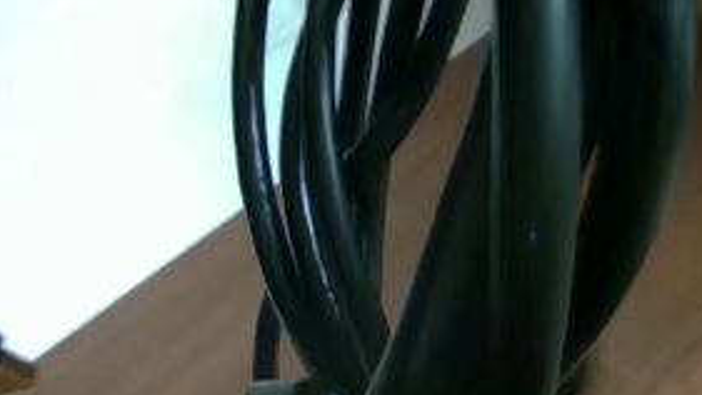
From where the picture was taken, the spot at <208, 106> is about 0.718 m away.
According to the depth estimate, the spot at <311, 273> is 0.130 m from the camera.
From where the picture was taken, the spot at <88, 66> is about 0.627 m away.
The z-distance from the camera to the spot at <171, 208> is 0.729 m.
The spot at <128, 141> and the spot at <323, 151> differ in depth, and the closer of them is the spot at <323, 151>.
